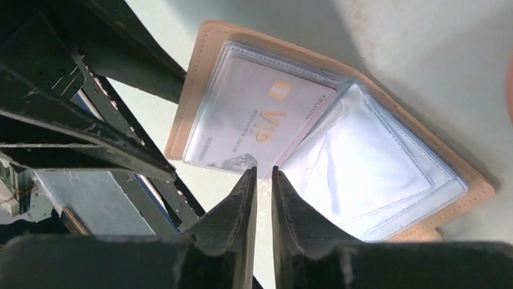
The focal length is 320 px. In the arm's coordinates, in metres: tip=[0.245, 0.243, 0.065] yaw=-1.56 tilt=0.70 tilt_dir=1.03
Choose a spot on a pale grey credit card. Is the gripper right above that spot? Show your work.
Pale grey credit card: pixel (265, 105)
Where the gripper would land: (308, 136)
Error right in the picture ≈ -0.017 m
Error up in the picture ≈ 0.022 m
Picture right, in the arm's axes = (cos(yaw), sin(yaw)) = (cos(-1.56), sin(-1.56)) = (0.011, -1.000)
Picture up, in the arm's axes = (-sin(yaw), cos(yaw)) = (1.000, 0.011)
Move = error right * picture right + error up * picture up = -0.017 * (0.011, -1.000) + 0.022 * (1.000, 0.011) = (0.022, 0.017) m
Goal = tip + move = (0.245, 0.243) + (0.022, 0.017) = (0.267, 0.260) m
Distance to move = sqrt(0.022^2 + 0.017^2) = 0.028 m
Lined up (within 0.02 m)? 0.028 >= 0.02, so no
